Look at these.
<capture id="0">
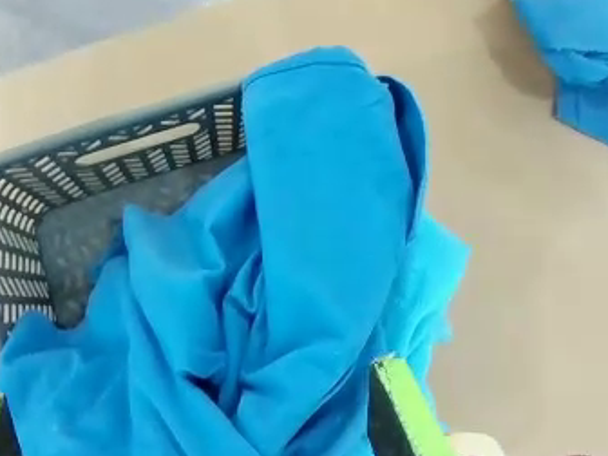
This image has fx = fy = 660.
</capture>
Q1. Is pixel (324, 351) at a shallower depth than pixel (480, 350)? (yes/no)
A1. yes

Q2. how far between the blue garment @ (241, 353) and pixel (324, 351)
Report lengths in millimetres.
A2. ~40 mm

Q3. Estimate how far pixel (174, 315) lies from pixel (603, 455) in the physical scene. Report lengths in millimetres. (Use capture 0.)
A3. ~415 mm

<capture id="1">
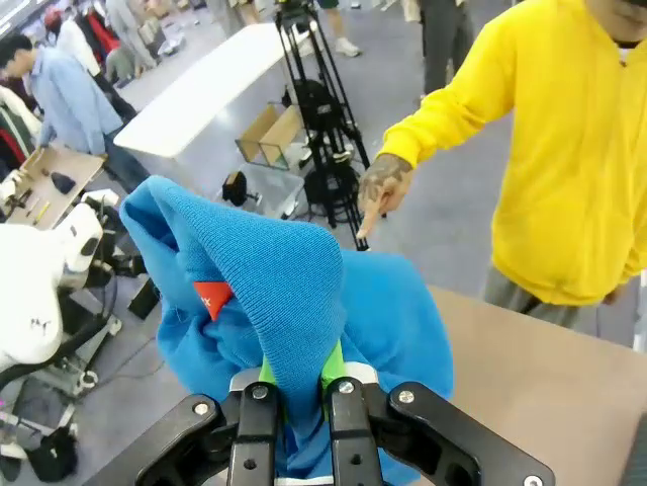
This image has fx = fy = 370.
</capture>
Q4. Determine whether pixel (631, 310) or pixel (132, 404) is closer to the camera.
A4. pixel (631, 310)

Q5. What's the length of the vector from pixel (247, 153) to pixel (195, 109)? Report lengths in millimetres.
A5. ~779 mm

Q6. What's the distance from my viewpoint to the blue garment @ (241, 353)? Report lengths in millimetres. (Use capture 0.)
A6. ~298 mm

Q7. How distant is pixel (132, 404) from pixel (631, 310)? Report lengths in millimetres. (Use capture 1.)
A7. ~2744 mm

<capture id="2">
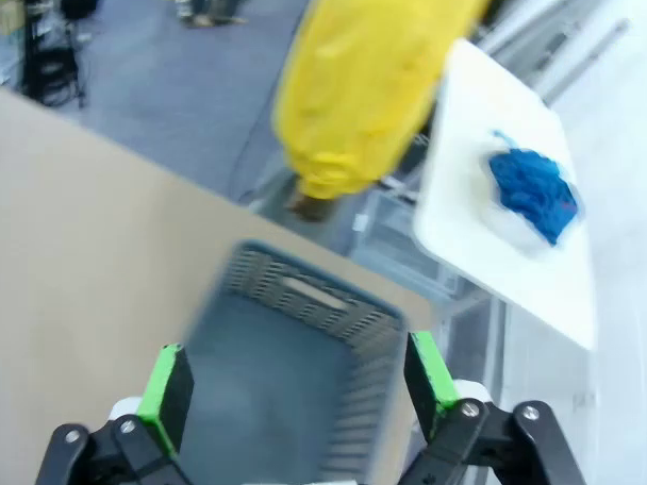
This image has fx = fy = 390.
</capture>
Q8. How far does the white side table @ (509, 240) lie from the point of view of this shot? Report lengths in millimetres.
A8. ~810 mm

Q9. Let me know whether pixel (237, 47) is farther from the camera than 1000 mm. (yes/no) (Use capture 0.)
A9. no

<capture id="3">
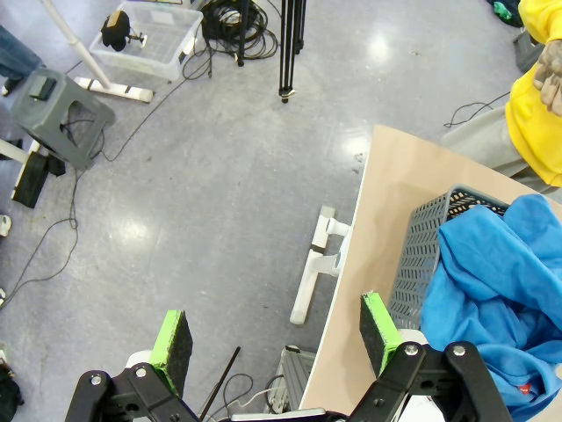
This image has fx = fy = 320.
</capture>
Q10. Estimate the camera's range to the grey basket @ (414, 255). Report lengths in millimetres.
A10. ~436 mm

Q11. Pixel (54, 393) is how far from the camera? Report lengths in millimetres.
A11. ~1171 mm

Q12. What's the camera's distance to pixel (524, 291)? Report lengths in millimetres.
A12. ~274 mm

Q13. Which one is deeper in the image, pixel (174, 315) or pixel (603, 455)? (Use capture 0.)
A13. pixel (603, 455)

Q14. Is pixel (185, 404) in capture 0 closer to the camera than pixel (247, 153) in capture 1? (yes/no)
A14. yes

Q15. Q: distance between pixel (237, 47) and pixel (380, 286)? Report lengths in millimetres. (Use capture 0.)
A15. ~289 mm

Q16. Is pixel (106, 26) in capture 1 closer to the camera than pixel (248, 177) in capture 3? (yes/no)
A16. no

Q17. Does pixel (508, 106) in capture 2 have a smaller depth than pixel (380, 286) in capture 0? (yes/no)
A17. no

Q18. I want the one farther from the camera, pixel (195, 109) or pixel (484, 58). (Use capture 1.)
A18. pixel (195, 109)

